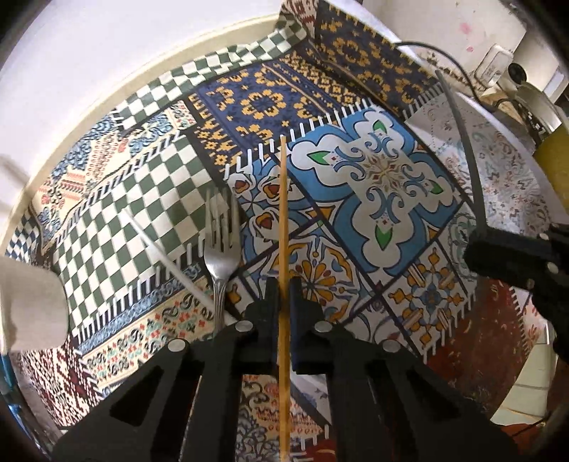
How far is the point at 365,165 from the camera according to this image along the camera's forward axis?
0.161 meters

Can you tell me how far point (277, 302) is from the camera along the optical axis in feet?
0.327

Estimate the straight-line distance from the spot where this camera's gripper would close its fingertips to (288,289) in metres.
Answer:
0.012

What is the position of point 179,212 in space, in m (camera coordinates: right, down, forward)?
(-0.078, -0.012, 0.148)

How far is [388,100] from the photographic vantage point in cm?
18.6

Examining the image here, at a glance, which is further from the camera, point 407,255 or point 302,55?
point 302,55

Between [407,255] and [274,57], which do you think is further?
[274,57]

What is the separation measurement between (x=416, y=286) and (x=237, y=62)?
0.293 m

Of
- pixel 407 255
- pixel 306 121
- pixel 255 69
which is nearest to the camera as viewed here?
pixel 407 255

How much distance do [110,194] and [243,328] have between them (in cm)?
17.8

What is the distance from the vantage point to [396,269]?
13.9 centimetres

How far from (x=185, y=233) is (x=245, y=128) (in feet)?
0.331

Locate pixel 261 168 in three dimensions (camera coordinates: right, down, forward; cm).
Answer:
(-1.7, -4.5, 15.9)

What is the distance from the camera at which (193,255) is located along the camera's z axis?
14.0 centimetres

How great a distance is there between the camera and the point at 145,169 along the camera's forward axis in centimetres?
15.9

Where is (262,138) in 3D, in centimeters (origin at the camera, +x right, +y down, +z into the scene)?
(-1.9, -7.4, 16.8)

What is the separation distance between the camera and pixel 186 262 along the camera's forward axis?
13.9 cm

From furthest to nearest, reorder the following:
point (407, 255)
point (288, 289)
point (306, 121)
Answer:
point (306, 121), point (407, 255), point (288, 289)

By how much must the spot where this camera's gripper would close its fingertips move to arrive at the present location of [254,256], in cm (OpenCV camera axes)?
(-1.9, -1.7, 1.0)

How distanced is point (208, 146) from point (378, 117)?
0.529 ft

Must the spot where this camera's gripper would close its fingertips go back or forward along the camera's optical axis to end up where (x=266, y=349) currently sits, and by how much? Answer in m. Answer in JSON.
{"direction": "back", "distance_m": 0.057}

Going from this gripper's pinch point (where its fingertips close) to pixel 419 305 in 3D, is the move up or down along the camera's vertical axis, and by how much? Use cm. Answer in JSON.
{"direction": "down", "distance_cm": 2.1}

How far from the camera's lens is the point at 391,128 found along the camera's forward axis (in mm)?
177

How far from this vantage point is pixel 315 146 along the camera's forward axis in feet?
0.544

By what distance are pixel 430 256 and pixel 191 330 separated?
183mm

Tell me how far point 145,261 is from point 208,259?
5.3cm

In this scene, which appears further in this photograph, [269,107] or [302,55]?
[302,55]
